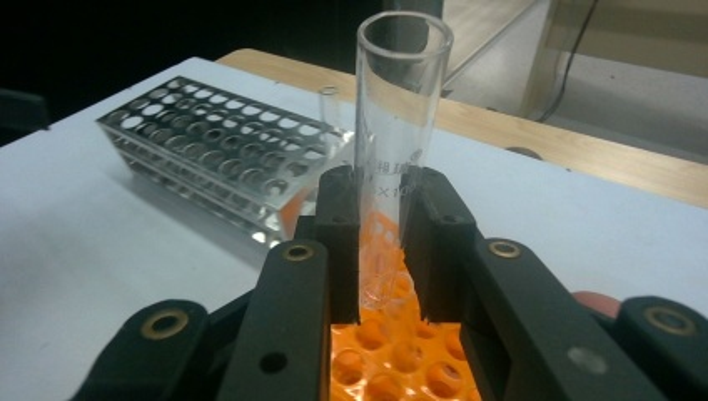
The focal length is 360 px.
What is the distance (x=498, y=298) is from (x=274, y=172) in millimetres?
232

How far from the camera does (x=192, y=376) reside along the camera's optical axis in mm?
52

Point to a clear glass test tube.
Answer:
[399,126]

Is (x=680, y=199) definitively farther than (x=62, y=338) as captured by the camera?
Yes

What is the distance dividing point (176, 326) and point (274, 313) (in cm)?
1.6

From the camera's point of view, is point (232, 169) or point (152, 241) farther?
point (152, 241)

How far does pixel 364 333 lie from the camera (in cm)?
20.8

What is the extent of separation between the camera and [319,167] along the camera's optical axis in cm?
27.6

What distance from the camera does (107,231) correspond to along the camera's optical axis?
34.4 cm

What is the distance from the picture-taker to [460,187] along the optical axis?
1.161ft

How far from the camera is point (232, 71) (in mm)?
575

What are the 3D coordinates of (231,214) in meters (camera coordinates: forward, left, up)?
(0.332, 0.112, -0.013)

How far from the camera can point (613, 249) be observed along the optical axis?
0.957 feet

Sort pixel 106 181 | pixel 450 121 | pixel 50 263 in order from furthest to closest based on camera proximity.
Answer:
pixel 450 121
pixel 106 181
pixel 50 263

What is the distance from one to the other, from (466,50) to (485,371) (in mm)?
2317

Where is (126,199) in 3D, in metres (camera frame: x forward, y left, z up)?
(0.375, 0.236, 0.000)

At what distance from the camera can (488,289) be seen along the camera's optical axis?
6.5 cm

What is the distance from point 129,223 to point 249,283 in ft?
0.496
